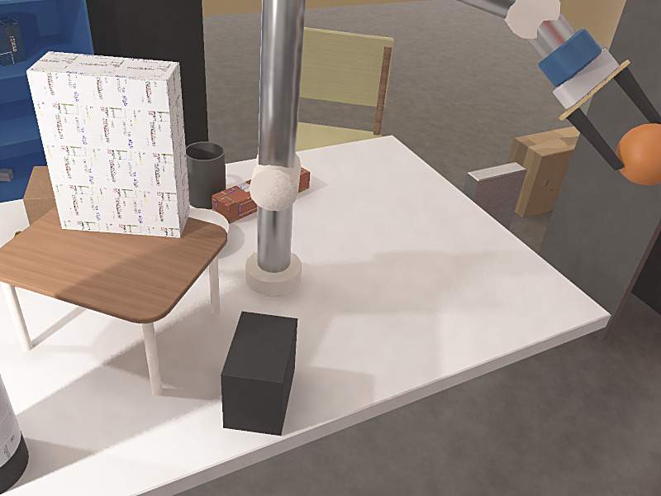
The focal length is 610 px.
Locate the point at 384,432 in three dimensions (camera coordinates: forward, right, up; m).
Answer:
(1.900, 0.168, -0.572)

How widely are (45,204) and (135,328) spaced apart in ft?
0.896

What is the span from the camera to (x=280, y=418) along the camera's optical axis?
72.8 centimetres

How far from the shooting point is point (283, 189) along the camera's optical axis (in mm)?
840

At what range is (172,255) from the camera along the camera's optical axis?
0.781 meters

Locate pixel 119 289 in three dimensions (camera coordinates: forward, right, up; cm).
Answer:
(72.3, -24.9, -4.9)

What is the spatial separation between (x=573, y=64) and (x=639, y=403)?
1.659 metres

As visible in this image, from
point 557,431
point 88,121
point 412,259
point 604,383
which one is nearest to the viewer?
point 88,121

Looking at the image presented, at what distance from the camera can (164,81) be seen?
684mm

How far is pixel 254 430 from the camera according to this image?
746mm

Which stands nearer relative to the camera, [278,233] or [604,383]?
[278,233]

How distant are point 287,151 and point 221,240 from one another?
0.487 feet

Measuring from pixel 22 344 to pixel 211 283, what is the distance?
258 mm

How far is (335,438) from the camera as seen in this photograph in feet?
6.134

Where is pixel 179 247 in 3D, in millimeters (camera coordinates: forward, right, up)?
(796, -196, 1)

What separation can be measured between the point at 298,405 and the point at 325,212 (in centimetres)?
45.5

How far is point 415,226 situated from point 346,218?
128mm

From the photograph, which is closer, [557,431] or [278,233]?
[278,233]

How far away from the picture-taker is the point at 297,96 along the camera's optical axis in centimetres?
78.6

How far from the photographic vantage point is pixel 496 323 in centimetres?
94.0

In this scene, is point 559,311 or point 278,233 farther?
point 559,311

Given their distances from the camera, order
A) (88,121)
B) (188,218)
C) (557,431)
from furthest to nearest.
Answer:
(557,431) > (188,218) > (88,121)

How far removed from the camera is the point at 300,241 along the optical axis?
1.071m
